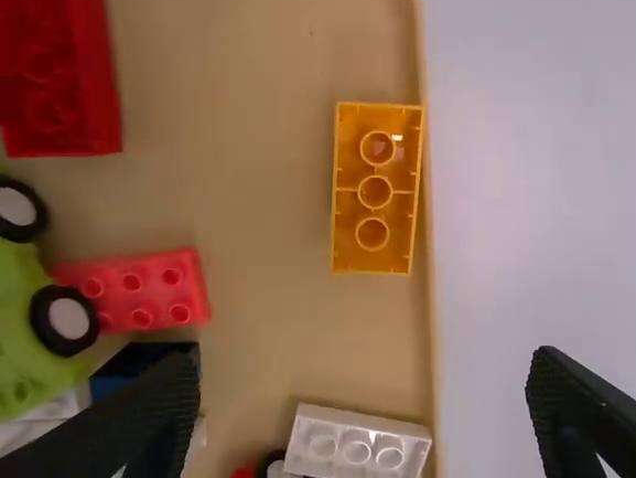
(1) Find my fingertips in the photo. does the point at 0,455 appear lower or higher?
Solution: lower
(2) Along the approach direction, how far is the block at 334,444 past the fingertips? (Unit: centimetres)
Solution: 6.2 cm
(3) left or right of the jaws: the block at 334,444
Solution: left
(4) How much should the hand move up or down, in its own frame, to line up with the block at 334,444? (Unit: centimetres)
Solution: 10.9 cm down
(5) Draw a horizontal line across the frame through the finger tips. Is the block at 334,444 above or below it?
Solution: below
